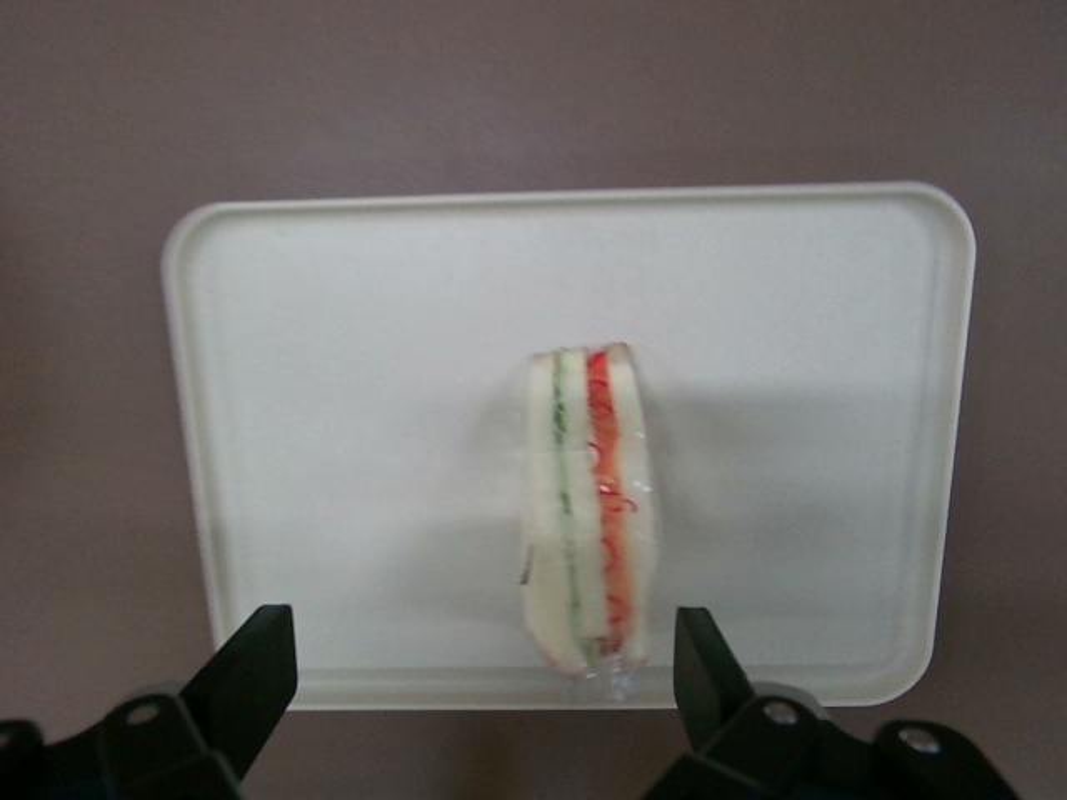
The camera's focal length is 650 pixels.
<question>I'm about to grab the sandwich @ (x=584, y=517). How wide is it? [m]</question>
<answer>0.053m</answer>
